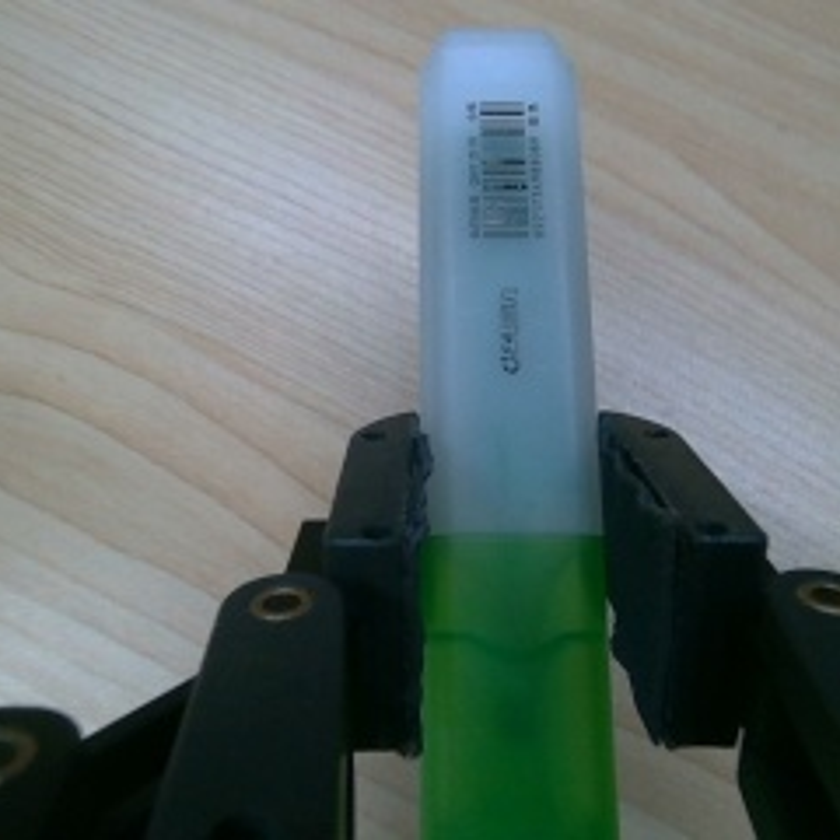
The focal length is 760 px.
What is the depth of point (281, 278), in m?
0.17
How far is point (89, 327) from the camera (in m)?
0.16
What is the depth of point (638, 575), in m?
0.08
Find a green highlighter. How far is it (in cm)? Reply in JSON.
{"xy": [519, 733], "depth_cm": 7.4}
